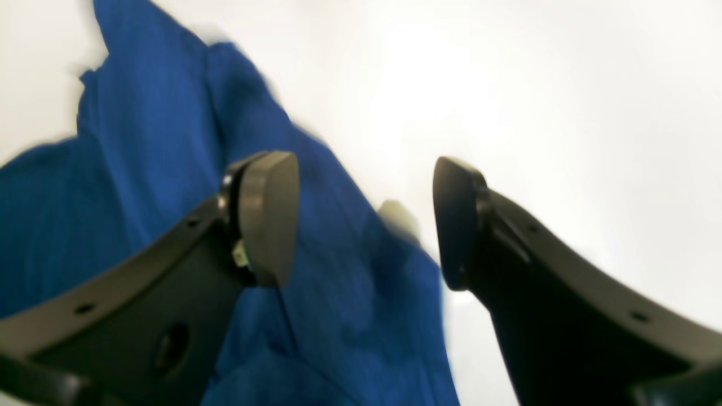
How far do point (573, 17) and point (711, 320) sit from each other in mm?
162

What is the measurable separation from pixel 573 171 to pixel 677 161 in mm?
43

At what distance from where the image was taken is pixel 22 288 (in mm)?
322

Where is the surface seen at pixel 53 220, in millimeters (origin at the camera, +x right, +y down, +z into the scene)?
(-304, 17, 302)

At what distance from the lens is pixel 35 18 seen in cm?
28.9

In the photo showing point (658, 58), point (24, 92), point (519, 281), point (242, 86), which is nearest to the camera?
point (519, 281)

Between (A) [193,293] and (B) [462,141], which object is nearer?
(A) [193,293]

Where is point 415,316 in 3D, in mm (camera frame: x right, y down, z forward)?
(33, 69, 189)

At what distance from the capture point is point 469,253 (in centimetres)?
8.5

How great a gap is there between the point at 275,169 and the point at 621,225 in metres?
0.169

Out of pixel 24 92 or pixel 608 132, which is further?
pixel 24 92

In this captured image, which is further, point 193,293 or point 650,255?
point 650,255

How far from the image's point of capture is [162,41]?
23.1 centimetres

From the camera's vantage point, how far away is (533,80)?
6.35 inches

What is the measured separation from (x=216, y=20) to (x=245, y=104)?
69mm

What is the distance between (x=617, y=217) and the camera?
154 mm

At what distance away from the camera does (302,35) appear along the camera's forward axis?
0.660 ft

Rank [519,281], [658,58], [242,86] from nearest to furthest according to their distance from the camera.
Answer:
[519,281] → [658,58] → [242,86]

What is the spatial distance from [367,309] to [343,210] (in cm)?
6.7

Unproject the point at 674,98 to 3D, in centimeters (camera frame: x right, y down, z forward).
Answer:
(14.8, -4.9, 14.3)

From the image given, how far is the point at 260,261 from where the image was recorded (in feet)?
0.286

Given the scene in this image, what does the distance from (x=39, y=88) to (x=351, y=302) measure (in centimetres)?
36.1

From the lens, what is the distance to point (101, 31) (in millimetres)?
242
